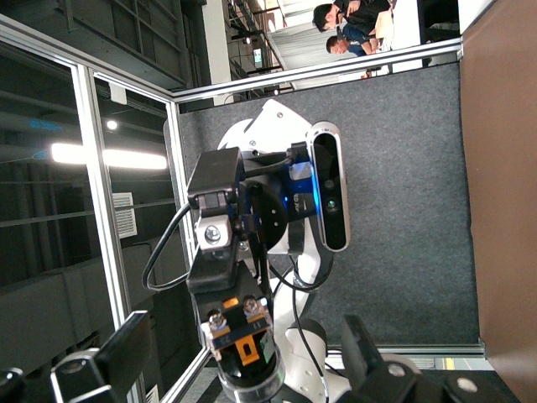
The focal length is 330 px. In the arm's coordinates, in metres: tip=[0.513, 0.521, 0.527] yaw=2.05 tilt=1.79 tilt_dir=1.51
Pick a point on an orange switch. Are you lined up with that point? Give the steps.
Orange switch: pixel (241, 333)
Going straight down, the gripper lands: right of the picture
Offset right in the picture ≈ -0.015 m
Offset up in the picture ≈ 0.006 m
Picture right, in the arm's axes = (cos(yaw), sin(yaw)) = (cos(2.05), sin(2.05)) = (-0.461, 0.887)
Picture up, in the arm's axes = (-sin(yaw), cos(yaw)) = (-0.887, -0.461)
Move = offset right × picture right + offset up × picture up = -0.015 × (-0.461, 0.887) + 0.006 × (-0.887, -0.461) = (0.002, -0.016) m
New position = tip + move = (0.513, 0.521) + (0.002, -0.016) = (0.515, 0.505) m
Length of the move = √(0.002² + (-0.016)²) = 0.016 m
Lined up (within 0.02 m)? 0.016 < 0.02, so yes
